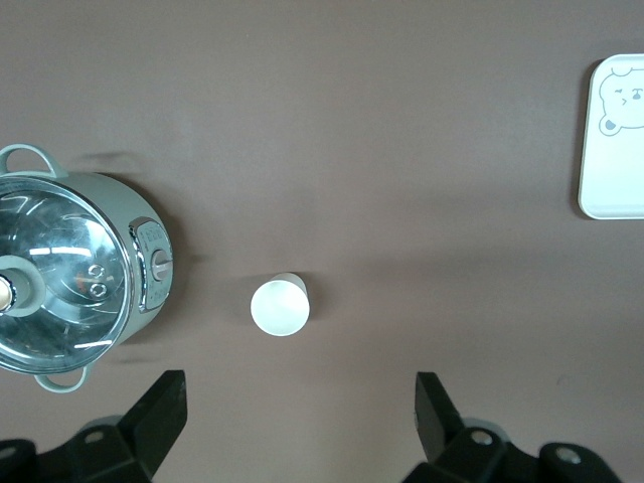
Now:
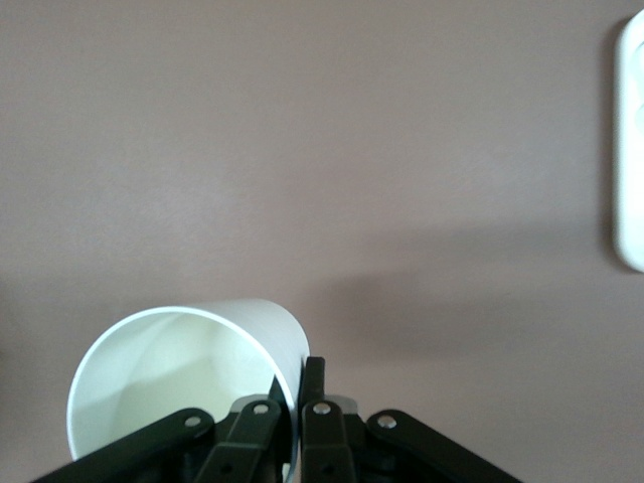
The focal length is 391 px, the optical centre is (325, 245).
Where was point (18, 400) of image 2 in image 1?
[222, 284]
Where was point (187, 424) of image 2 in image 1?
on the gripper
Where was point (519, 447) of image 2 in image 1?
[511, 319]
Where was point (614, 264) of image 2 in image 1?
[577, 213]
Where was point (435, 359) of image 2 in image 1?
[465, 267]
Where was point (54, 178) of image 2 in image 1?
[245, 154]
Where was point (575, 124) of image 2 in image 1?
[560, 127]
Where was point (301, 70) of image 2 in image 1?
[395, 91]
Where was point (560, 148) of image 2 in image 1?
[550, 142]
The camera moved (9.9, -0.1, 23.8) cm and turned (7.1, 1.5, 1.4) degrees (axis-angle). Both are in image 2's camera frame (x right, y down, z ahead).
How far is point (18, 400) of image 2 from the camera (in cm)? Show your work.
In image 1: (222, 284)
Lens distortion: small
With the camera's turn undone = (222, 284) rotated by (-7.1, -1.5, -1.4) degrees = (210, 337)
Shift in x = 210 − 18 = 192 px
Pixels from centre = 210 − 325 = -115 px
Depth = (focal length × move right − pixels from centre × move ahead) / shift = (391 × 9.9 − (-115) × 23.8) / 192 = (3870.9 − (-2737)) / 192 = 6607.9 / 192 = 34.4 cm
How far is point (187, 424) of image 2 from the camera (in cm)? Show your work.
In image 1: it moves with the camera, so can't triangulate
Depth by eye ≈ 10.8 cm
